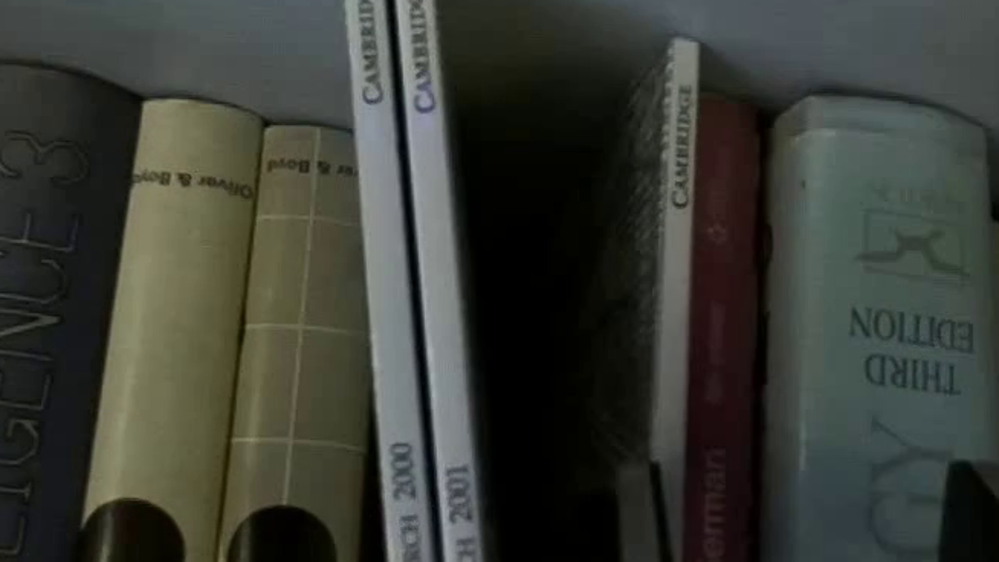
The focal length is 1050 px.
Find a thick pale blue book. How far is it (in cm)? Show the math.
Position in the image: (882, 269)
Opposite edges: (764, 441), (997, 432)
Apparent span = sqrt((997 - 764)^2 + (441 - 432)^2) = 233 px
Real span ≈ 4.2 cm
Depth = focal length * real span / apparent span = 1050 * 4.2 / 233 = 18.9 cm
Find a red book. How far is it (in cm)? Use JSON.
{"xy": [720, 468], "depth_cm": 18.9}
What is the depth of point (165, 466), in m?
0.218
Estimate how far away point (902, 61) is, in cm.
18.6
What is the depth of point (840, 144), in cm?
19.1
